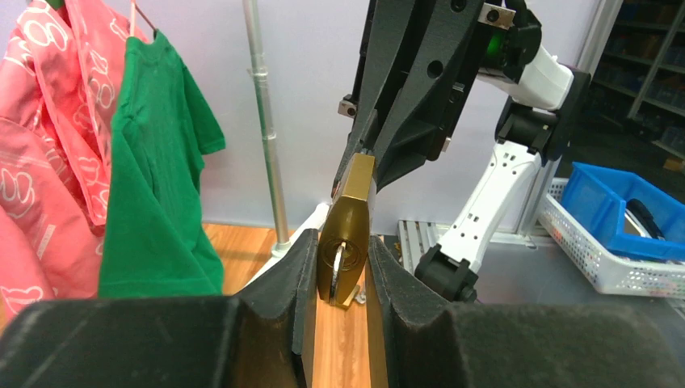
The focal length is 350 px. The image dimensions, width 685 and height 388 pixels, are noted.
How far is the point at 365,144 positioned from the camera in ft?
0.577

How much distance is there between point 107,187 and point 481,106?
0.655 m

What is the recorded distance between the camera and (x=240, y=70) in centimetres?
69.3

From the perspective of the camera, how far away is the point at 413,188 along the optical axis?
0.814 m

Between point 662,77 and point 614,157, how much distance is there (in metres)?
1.191

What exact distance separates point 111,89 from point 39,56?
78 millimetres

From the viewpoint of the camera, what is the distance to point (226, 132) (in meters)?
0.759

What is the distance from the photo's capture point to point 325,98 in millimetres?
714

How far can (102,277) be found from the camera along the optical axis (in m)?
0.309

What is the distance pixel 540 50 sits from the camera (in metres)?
0.364

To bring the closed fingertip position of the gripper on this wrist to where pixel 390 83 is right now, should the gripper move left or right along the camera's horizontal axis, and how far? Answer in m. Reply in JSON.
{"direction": "right", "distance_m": 0.023}

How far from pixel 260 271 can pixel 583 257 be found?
24.84 inches

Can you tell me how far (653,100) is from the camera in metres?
3.824

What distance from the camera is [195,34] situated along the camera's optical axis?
0.662m

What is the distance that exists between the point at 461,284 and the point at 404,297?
432mm

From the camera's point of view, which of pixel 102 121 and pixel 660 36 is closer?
pixel 102 121

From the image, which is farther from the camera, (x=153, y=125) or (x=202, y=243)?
(x=202, y=243)

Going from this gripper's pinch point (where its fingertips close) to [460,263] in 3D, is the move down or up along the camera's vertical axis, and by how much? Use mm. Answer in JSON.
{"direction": "down", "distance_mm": 74}

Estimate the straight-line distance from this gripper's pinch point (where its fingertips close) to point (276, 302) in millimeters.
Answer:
74

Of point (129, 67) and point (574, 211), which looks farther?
point (574, 211)

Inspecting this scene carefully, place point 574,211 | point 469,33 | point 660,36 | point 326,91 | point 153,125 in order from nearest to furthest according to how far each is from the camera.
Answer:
point 469,33 < point 153,125 < point 326,91 < point 574,211 < point 660,36

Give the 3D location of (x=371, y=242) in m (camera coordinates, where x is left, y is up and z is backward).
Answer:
(-0.009, -0.017, -0.133)

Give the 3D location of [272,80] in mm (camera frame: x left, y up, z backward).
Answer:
(153, 235, -700)

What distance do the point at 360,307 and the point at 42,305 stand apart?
23.71 inches

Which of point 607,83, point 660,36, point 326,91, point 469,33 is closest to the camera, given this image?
point 469,33

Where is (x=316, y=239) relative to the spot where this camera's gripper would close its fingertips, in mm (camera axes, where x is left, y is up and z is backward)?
(12, 2, 16)

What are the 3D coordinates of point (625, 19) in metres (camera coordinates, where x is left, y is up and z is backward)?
(-3.314, 2.126, -4.126)
